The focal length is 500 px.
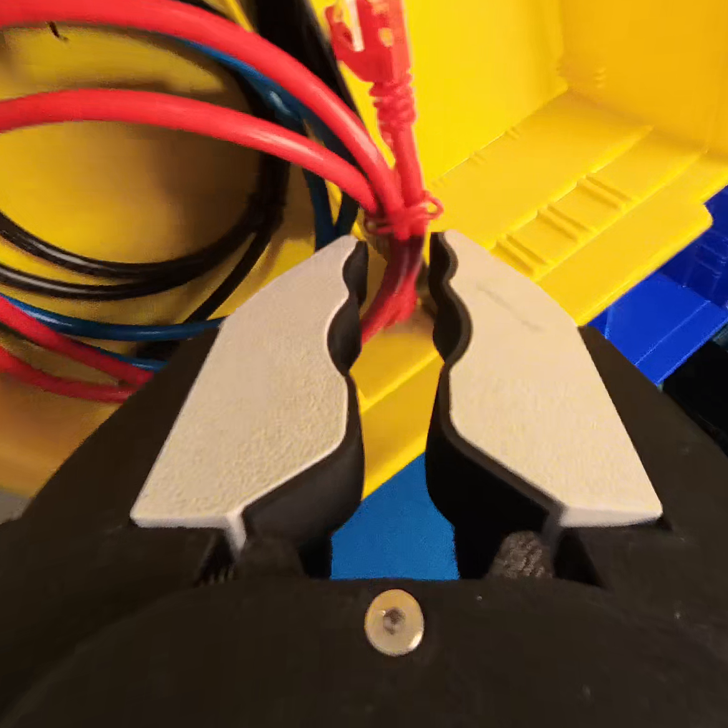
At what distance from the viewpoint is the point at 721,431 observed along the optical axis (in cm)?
99.5

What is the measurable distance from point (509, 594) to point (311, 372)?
0.149 feet

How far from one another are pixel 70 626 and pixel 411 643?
3.6 cm

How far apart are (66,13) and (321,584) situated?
0.109 metres

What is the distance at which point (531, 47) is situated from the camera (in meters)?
0.204

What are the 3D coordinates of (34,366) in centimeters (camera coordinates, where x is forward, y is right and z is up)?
(19.7, -11.8, 0.2)

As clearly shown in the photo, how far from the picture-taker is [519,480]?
0.228ft

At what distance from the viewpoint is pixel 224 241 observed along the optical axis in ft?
0.649

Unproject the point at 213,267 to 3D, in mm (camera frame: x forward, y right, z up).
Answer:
(205, -60, 42)

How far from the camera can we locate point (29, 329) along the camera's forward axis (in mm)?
170

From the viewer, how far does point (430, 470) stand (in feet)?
0.283

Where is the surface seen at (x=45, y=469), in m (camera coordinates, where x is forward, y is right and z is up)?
(0.180, -0.101, -0.031)

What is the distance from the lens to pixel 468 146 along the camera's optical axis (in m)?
0.226

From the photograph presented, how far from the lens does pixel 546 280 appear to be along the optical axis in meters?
0.193

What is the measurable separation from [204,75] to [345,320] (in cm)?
11.6

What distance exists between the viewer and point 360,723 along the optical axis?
50mm
